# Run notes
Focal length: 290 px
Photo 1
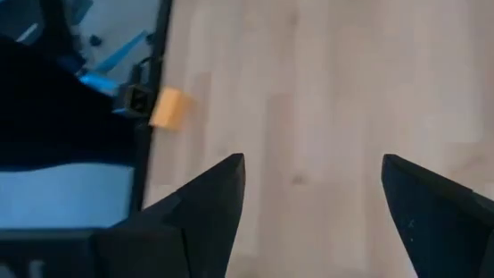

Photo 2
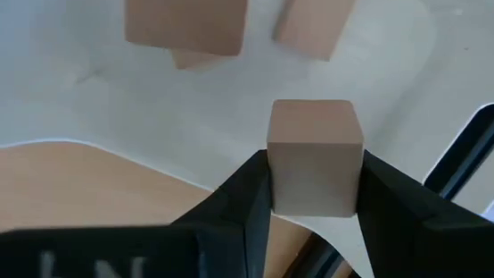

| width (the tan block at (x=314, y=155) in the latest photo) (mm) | 29 |
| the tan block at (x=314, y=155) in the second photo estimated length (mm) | 42 |
